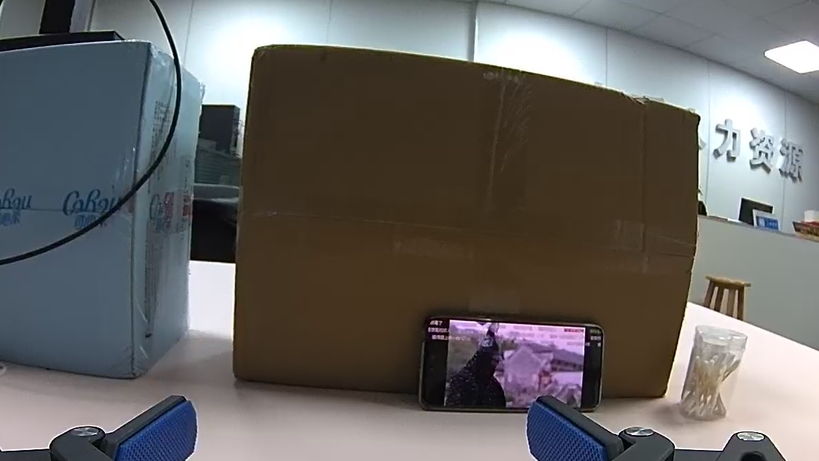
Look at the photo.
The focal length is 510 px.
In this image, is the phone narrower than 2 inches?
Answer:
No
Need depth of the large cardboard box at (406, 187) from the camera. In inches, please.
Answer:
Roughly 16.0 inches
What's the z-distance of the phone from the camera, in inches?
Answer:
Roughly 16.2 inches
